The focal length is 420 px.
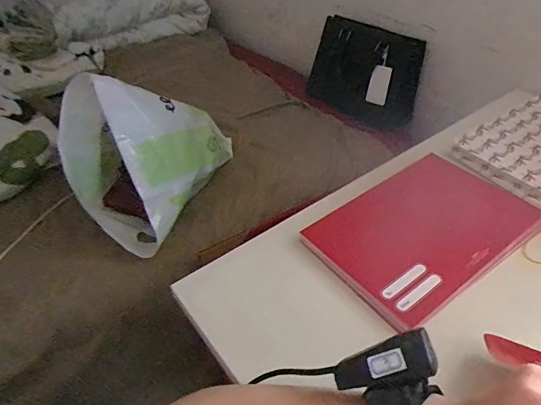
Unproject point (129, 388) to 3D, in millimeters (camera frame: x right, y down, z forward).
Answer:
(-229, 302, 680)

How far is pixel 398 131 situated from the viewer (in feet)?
3.440

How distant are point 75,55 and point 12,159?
1.842ft

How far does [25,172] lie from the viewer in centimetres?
79.5

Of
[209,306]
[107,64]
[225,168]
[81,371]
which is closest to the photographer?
[209,306]

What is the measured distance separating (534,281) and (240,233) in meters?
0.435

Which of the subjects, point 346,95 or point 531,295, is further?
point 346,95

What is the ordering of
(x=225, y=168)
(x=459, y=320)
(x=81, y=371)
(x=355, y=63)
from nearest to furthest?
(x=459, y=320) → (x=81, y=371) → (x=225, y=168) → (x=355, y=63)

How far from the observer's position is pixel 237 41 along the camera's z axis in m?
1.396

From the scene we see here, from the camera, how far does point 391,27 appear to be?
3.364 feet

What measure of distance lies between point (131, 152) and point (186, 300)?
0.879 feet

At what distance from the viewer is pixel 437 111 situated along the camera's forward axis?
39.35 inches

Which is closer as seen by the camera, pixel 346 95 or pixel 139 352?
pixel 139 352

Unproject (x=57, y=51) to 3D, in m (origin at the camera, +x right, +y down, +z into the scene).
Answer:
(-0.564, -0.398, 1.109)

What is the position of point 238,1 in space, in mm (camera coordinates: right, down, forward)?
(-101, -626, 1307)

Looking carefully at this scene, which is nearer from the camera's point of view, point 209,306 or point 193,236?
point 209,306

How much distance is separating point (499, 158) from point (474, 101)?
0.376m

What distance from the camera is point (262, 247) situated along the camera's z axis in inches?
20.49

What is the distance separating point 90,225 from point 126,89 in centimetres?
27.3

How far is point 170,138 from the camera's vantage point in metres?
0.693

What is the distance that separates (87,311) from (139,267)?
0.099 meters

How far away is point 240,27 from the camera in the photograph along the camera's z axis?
1.363 m

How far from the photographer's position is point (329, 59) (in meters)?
1.053
